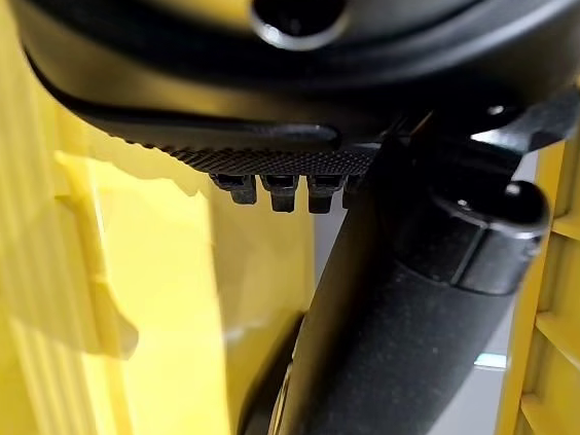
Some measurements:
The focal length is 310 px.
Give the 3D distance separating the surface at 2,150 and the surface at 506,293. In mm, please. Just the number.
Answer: 182
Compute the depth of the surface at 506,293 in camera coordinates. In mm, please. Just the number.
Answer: 60
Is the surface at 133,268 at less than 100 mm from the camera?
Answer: No.
